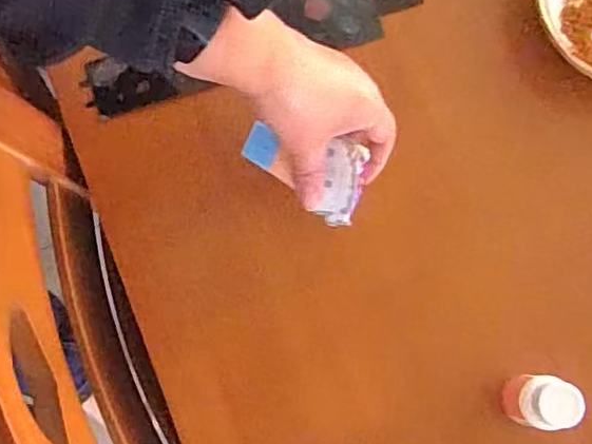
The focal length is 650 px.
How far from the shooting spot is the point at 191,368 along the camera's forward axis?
0.485m

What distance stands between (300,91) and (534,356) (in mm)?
278

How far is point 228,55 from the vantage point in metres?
0.369

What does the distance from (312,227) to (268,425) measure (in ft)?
0.506

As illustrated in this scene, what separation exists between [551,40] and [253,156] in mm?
258

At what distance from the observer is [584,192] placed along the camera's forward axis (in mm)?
522

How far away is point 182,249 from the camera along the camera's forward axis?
1.646 feet

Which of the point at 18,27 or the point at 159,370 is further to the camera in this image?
the point at 159,370

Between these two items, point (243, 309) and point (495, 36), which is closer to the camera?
point (243, 309)

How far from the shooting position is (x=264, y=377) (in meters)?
0.487

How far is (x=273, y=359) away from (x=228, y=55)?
234mm

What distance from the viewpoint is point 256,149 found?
48.9 cm

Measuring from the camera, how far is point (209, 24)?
35.6 cm

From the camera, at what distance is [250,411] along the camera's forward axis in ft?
1.577

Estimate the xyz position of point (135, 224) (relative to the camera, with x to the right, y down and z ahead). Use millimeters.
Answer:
(-126, 2, 503)

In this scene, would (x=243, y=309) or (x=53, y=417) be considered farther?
(x=243, y=309)

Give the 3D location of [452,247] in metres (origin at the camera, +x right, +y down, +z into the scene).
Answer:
(0.123, 0.020, 0.521)

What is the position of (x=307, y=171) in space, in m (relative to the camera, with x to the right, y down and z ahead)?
(0.008, -0.035, 0.452)

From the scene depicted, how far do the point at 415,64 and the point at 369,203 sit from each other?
12.5cm

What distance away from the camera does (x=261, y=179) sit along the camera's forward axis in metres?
0.499

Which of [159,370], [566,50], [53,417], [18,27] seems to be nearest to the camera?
[18,27]

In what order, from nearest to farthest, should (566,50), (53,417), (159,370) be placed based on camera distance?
(53,417)
(159,370)
(566,50)

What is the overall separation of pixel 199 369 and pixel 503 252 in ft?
0.834
